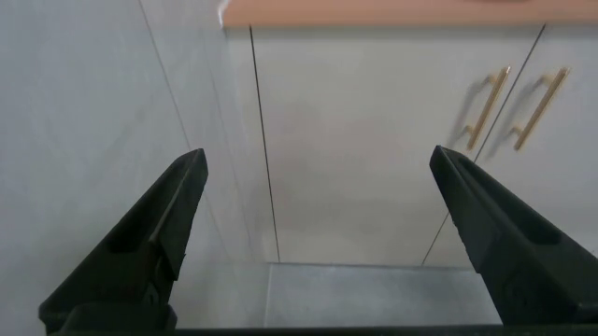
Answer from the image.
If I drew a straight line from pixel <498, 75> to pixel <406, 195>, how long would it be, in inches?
9.4 inches
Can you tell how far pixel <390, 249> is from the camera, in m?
0.666 meters
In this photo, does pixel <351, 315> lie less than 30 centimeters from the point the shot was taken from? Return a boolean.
false
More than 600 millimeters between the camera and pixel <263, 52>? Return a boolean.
false
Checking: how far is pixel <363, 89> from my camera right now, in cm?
40.2 centimeters
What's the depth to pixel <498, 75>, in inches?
15.2 inches
